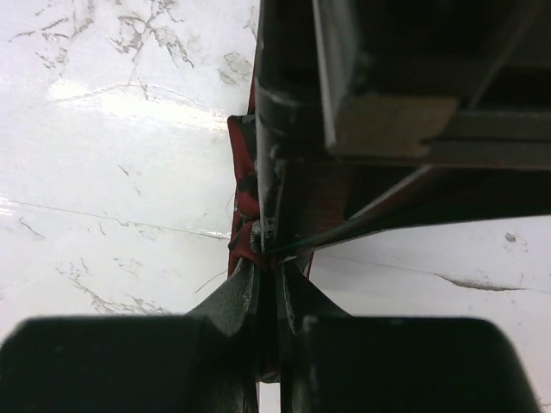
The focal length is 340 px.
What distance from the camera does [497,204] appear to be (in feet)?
0.244

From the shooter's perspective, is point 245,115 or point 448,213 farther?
point 245,115

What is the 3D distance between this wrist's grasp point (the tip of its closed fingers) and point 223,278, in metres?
0.044

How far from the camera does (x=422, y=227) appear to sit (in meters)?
0.166

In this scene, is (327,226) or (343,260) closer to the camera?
(327,226)

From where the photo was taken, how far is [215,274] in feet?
0.588

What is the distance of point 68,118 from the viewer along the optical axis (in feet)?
0.469

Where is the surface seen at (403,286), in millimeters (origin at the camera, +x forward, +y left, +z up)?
(182, -70, -43)

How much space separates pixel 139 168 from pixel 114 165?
0.039 ft

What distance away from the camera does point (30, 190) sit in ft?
0.518

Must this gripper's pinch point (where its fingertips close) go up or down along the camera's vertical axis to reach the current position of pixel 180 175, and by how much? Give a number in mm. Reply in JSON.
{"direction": "up", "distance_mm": 36}

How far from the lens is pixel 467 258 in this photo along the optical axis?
6.86 inches

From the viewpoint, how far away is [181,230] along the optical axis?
167mm

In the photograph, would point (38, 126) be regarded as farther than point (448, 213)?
Yes

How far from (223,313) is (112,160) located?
0.348 feet

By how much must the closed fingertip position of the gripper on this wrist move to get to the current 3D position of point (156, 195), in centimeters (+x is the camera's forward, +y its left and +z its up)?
(1.0, 5.4, 2.6)

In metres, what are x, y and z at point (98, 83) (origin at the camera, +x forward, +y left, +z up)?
(0.137, 0.072, 0.050)

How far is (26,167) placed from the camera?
153 millimetres

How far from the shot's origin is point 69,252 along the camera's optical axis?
173 mm

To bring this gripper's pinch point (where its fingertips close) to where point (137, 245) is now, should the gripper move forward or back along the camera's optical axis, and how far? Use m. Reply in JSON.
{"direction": "forward", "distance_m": 0.022}

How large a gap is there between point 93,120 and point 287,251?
0.333ft

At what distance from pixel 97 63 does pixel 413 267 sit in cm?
17.4

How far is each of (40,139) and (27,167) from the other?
16 mm

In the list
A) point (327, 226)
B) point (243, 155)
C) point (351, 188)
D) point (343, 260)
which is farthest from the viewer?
point (343, 260)

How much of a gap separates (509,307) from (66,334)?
22.4 centimetres

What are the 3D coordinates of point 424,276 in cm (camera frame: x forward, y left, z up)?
(17.9, -8.0, -3.7)

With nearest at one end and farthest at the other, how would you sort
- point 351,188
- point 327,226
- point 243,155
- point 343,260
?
point 351,188
point 327,226
point 243,155
point 343,260
